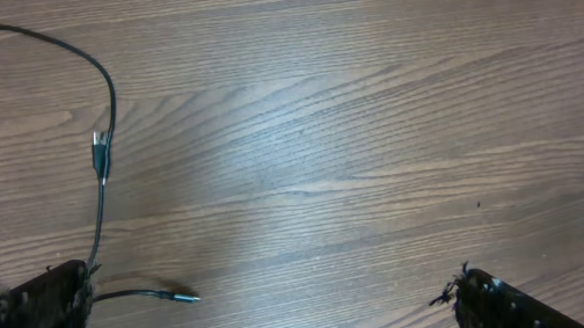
### How far into the scene is the surface at (129, 311), counting from the camera in m?
Looks like 0.392 meters.

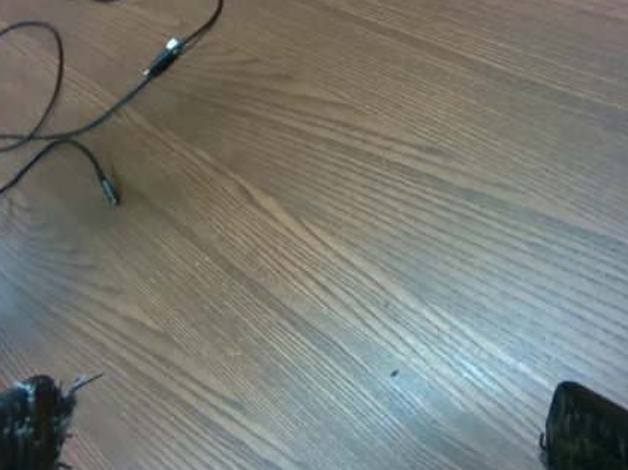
### How far into the scene is the surface at (579, 118), counting from the camera in m?
Looks like 0.406 meters.

